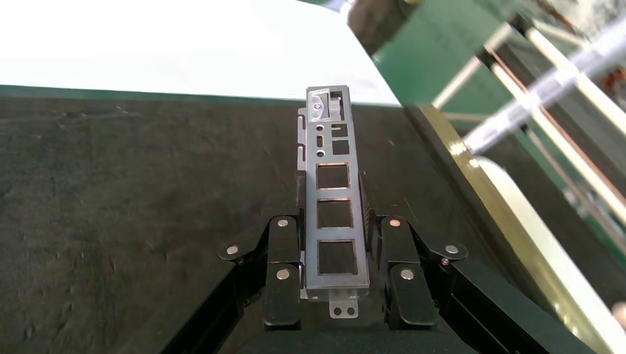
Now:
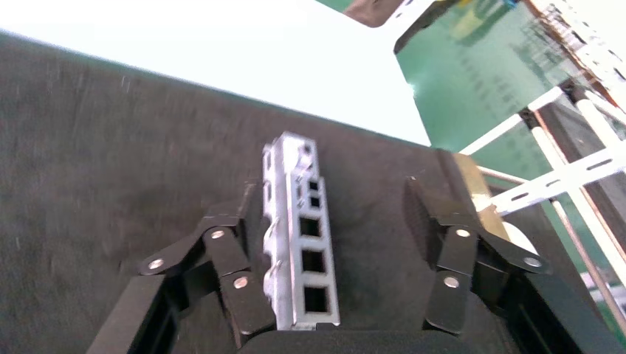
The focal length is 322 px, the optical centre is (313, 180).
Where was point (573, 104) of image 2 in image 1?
[523, 36]
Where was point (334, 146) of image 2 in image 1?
hidden
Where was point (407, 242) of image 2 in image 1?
[393, 191]
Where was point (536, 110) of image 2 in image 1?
[491, 49]
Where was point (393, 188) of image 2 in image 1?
[372, 148]
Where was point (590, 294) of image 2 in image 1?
[575, 210]
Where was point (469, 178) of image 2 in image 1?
[438, 126]
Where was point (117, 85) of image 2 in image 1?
[115, 111]
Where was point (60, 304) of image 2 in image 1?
[130, 292]
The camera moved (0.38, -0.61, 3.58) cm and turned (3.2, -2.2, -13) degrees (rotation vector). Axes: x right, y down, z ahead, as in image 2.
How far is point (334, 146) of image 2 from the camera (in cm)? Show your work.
In image 1: hidden, so can't triangulate
Estimated depth ≈ 27.2 cm
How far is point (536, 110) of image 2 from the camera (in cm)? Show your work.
In image 1: (491, 49)
Lens distortion: small
With the camera's turn undone = (491, 49) rotated by (-3.2, 2.2, 13) degrees = (527, 111)
Disparity in x = 527 - 536 = -9 px, too small to triangulate
Estimated depth ≈ 83.9 cm
